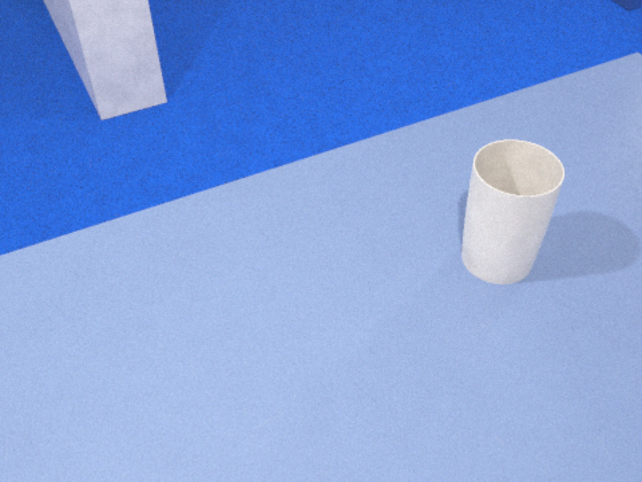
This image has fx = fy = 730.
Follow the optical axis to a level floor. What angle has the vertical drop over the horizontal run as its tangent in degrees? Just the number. 45
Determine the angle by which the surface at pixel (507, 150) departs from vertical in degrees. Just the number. 0
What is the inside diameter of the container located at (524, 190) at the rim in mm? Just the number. 64
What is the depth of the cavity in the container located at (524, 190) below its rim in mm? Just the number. 95
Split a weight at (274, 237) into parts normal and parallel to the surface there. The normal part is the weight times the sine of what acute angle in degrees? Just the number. 90
